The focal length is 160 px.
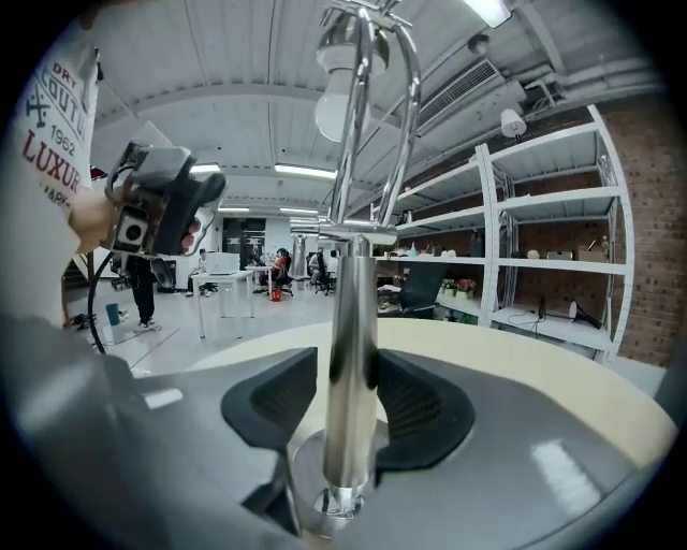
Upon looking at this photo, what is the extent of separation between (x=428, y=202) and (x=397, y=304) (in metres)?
1.630

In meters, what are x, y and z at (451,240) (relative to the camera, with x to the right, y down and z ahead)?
(1.374, -0.414, 1.873)

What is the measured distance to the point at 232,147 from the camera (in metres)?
1.952

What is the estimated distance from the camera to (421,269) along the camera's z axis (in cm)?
147.8

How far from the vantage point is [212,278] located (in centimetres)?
146.1

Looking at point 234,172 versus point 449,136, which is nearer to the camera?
point 449,136

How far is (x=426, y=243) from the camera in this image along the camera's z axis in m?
2.290

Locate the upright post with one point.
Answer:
[351,322]

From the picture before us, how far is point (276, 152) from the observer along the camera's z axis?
227.7 cm

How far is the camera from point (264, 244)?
440.5 centimetres

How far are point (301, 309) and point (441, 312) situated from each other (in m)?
2.315

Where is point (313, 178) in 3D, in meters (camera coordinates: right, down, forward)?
(-0.653, -1.902, 3.012)

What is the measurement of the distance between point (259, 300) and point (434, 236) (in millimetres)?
3615

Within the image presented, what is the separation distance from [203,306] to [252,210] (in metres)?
2.912

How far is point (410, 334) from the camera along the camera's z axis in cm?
47.2

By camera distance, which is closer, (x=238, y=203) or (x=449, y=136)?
(x=449, y=136)

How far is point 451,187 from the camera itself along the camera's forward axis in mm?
1473

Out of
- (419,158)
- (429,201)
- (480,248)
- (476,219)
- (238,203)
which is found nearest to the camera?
(480,248)
